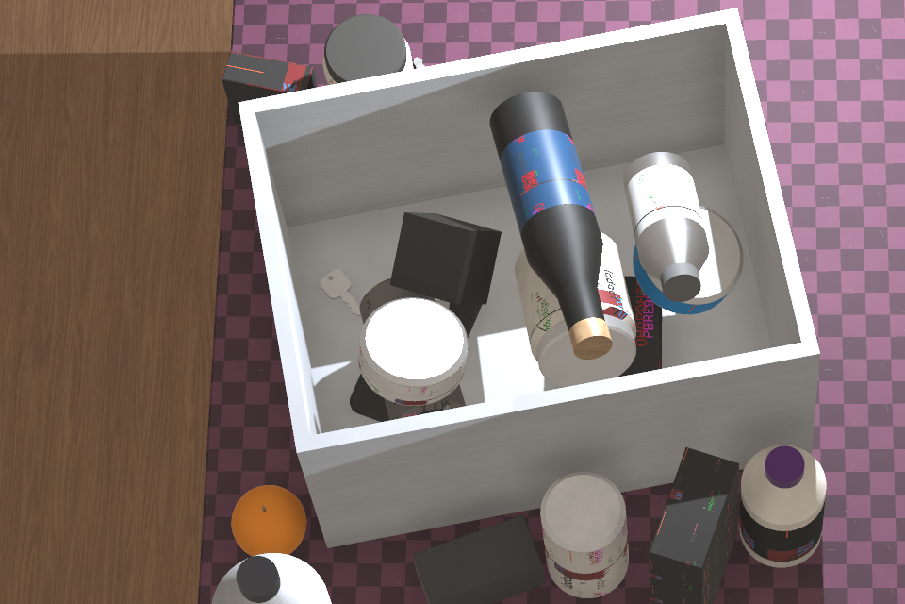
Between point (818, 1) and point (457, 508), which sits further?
point (818, 1)

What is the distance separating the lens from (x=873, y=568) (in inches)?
103.43

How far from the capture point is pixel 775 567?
8.639 ft

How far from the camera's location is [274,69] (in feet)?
9.015

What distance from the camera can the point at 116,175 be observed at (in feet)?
11.777

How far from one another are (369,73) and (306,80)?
96mm

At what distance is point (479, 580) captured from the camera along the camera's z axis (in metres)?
2.592

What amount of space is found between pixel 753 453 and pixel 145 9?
1266 mm

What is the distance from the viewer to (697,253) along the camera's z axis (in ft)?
8.346

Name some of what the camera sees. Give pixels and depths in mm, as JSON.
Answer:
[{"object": "block", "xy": [445, 259], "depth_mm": 2597}, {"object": "bottle", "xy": [666, 223], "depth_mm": 2547}]

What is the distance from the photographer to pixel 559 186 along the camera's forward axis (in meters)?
2.535

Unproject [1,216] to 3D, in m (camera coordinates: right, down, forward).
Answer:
(-0.492, -0.093, 3.580)

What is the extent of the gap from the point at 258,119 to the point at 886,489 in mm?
587

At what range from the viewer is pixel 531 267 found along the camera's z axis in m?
2.538

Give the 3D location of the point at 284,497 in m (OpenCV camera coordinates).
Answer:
(-0.135, 0.157, 2.632)

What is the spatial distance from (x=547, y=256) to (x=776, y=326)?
23.1 centimetres

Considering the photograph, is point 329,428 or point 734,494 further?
point 329,428
